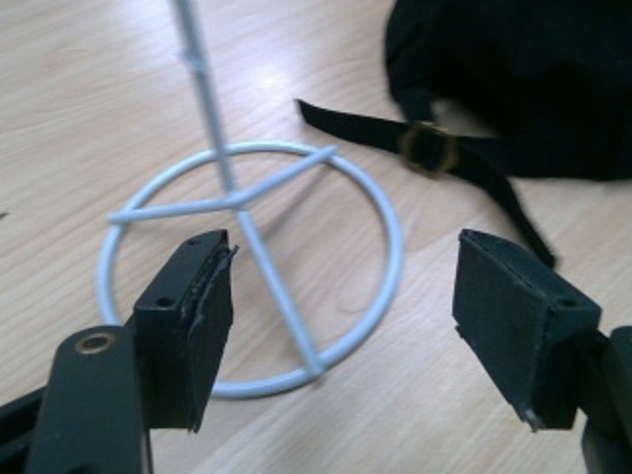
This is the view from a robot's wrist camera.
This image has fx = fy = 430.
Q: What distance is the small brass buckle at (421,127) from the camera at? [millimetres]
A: 217
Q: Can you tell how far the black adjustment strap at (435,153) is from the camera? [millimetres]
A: 217
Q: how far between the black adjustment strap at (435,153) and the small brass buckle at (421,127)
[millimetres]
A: 15
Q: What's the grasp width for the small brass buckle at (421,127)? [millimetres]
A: 27
